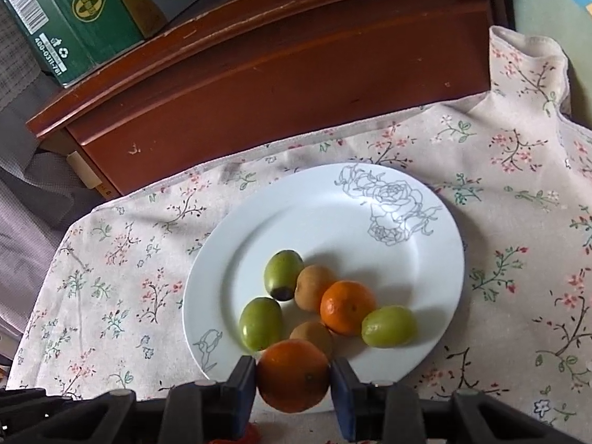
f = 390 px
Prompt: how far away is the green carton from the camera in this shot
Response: 8.8 in

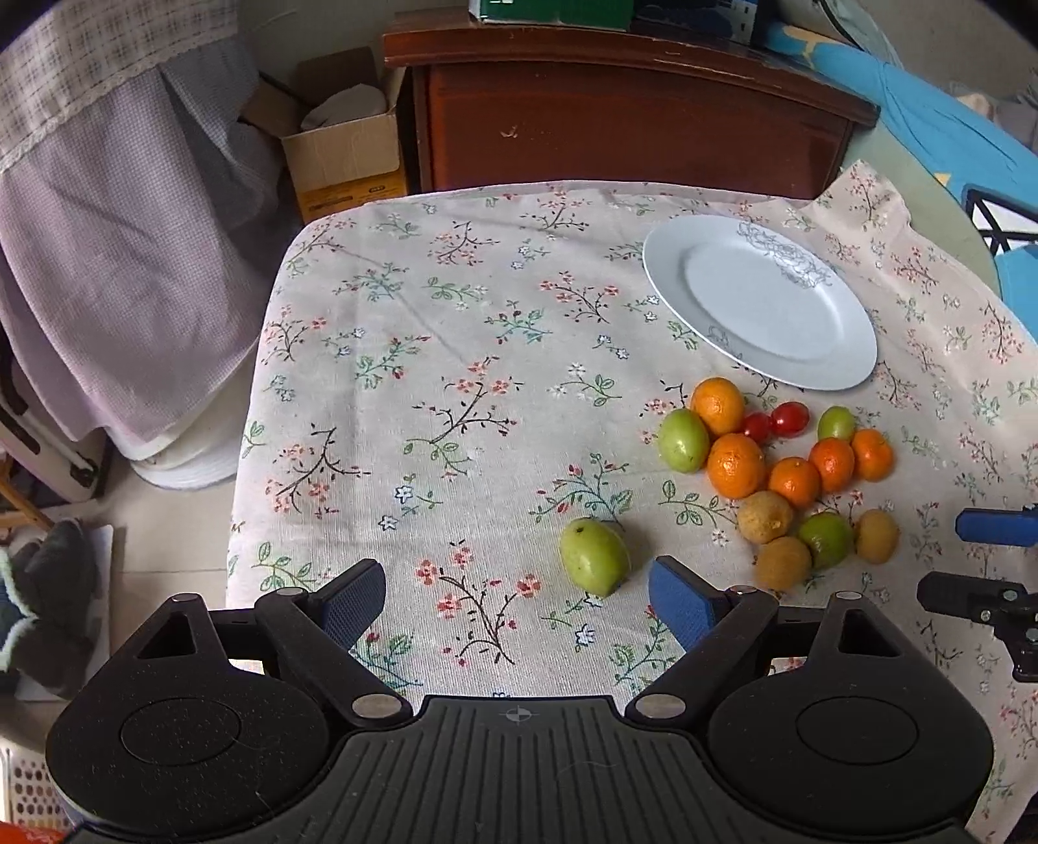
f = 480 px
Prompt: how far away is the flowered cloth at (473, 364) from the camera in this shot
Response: 11.3 in

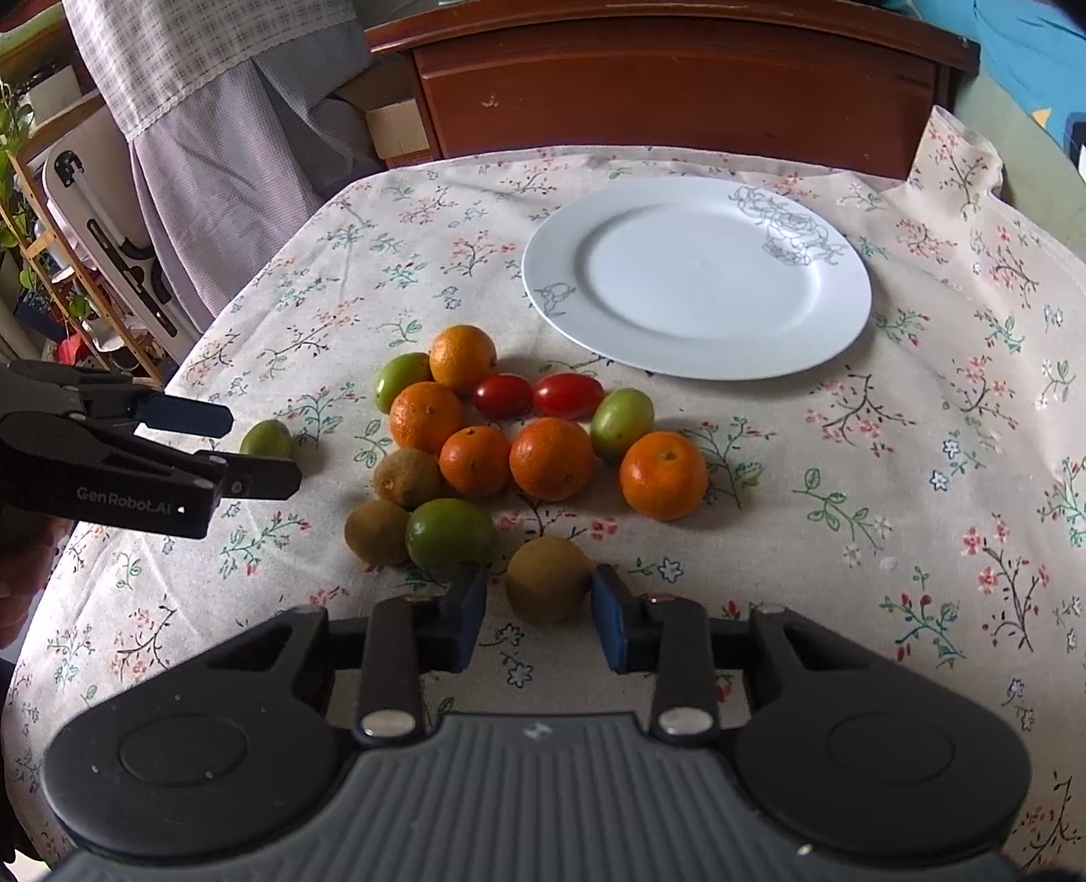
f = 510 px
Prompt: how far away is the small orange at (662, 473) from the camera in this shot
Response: 6.9 in

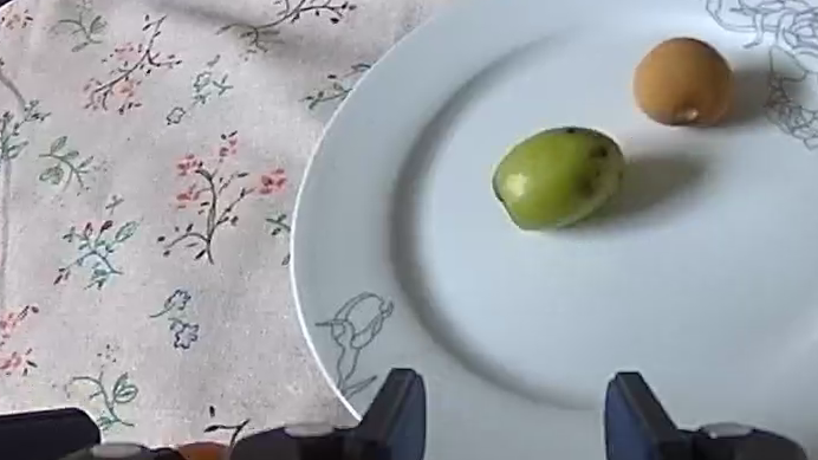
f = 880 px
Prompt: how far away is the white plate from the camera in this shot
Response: 9.1 in

